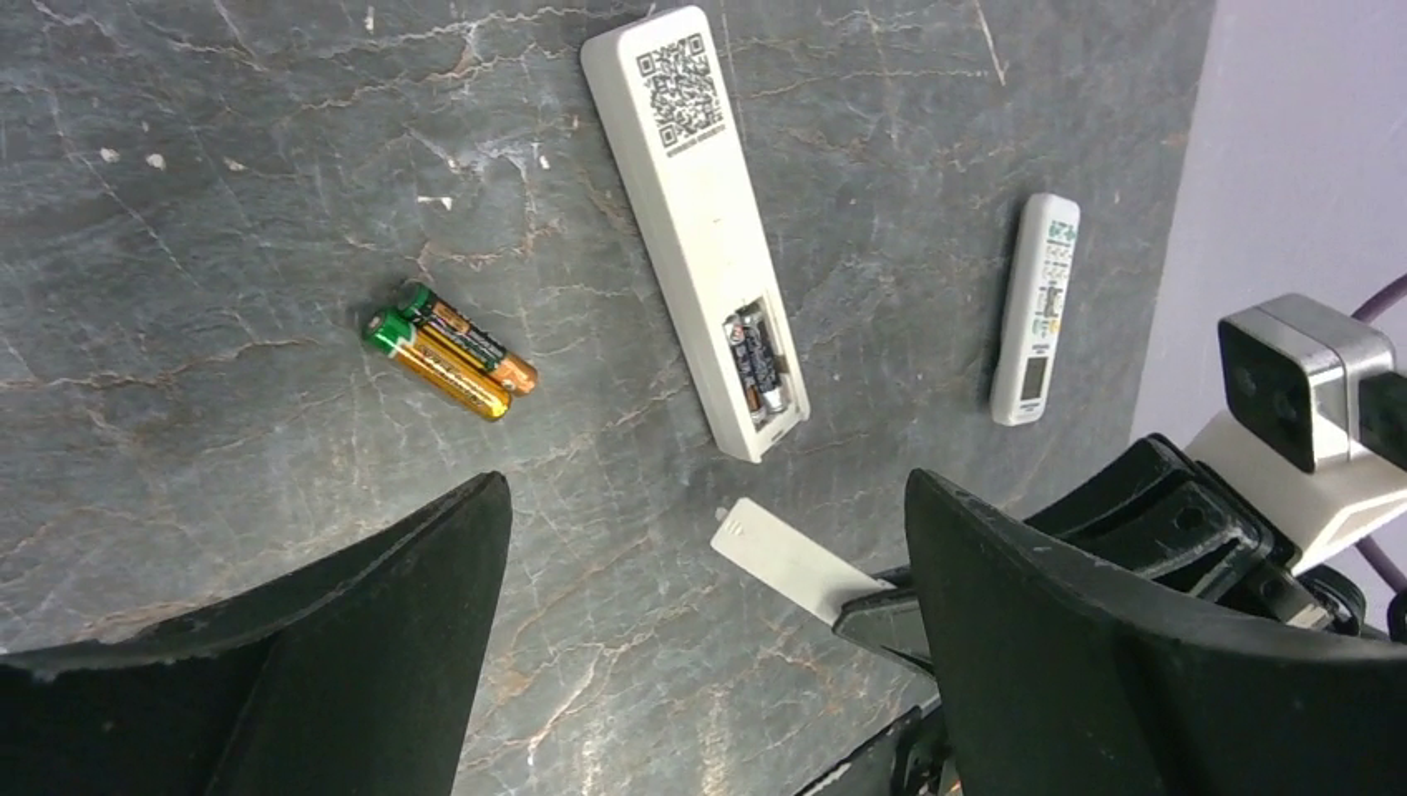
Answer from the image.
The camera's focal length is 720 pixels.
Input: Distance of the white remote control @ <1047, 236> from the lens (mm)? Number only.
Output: 395
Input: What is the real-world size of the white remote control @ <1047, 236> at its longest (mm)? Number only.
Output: 129
